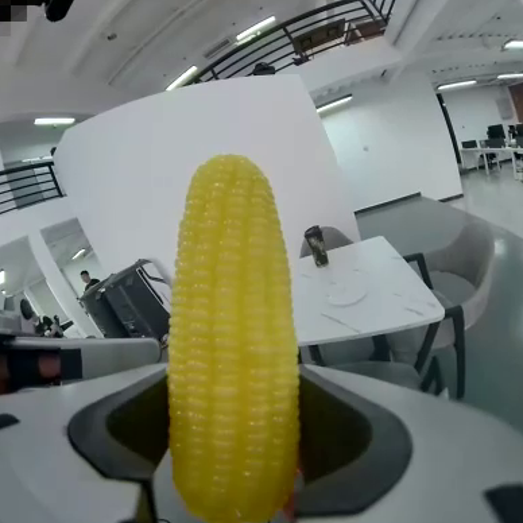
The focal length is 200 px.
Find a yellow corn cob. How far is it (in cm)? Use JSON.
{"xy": [233, 341], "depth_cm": 8.0}
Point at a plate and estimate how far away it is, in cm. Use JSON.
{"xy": [345, 291], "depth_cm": 68.6}
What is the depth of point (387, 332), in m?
0.463
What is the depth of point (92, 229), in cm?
318.2
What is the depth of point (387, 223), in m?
2.940
